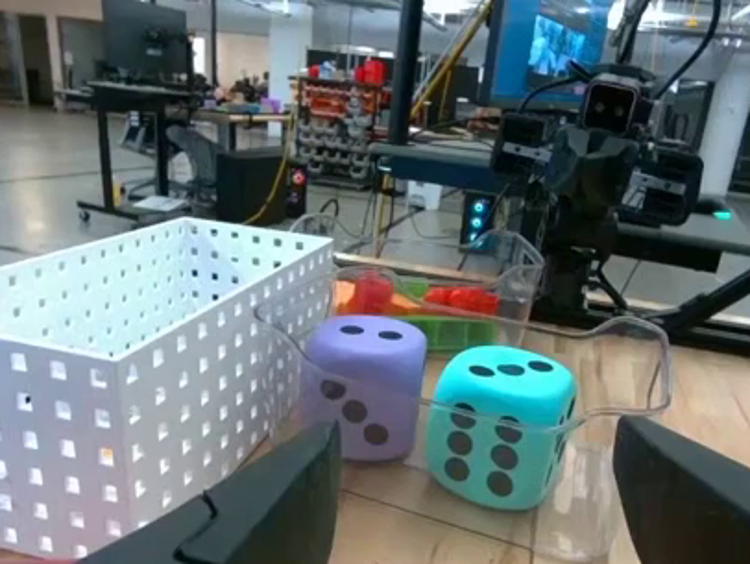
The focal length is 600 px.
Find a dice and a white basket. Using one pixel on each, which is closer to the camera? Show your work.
Dice: at (494, 461), depth: about 36.7 cm
White basket: at (60, 368), depth: about 26.3 cm
Comparison: 26.3 < 36.7
Closer to the camera: white basket
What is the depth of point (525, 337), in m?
0.68
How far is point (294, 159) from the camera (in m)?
4.77
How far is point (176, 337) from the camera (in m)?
0.29
